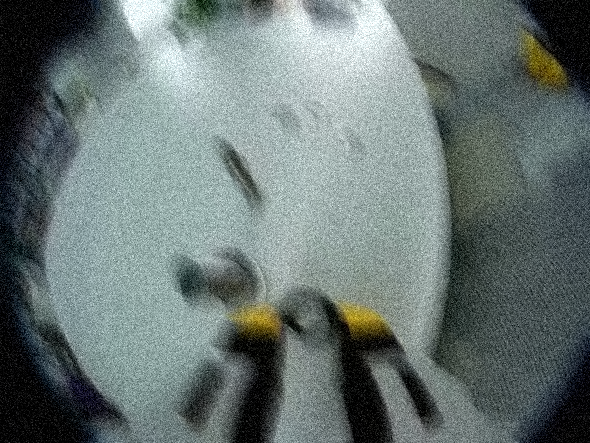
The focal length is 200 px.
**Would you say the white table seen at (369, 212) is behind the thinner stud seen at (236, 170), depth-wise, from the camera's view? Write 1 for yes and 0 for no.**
1

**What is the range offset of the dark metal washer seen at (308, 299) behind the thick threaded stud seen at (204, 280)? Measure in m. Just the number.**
0.054

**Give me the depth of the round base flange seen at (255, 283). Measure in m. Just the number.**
0.118

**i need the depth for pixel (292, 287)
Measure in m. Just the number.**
0.128

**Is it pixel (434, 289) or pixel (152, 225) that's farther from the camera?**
pixel (152, 225)

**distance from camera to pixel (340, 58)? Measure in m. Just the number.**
0.213

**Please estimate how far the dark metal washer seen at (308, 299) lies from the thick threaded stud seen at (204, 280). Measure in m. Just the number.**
0.074

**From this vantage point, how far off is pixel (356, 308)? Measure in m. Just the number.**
0.123

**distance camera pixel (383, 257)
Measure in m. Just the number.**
0.132

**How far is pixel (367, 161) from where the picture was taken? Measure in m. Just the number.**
0.155

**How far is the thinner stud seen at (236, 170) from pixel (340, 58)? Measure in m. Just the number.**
0.258

